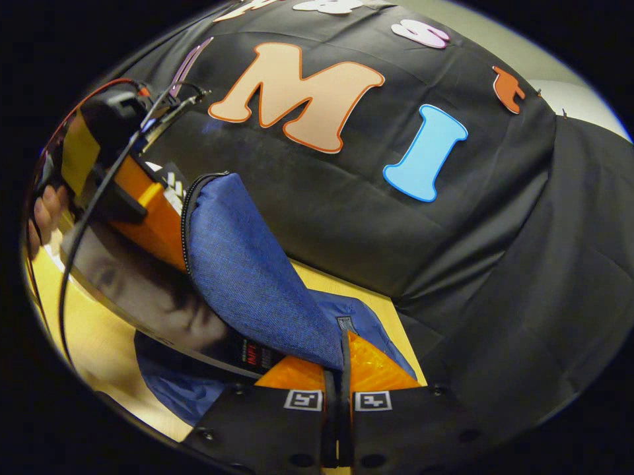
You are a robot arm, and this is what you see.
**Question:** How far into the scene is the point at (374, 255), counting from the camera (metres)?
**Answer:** 0.597 metres

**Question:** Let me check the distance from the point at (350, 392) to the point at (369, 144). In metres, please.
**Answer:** 0.534 metres

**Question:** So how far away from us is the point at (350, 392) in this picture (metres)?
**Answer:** 0.068 metres

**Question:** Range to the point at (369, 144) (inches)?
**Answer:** 18.3 inches

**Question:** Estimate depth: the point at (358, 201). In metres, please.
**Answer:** 0.530 metres

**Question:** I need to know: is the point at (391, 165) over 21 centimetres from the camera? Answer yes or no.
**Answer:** yes

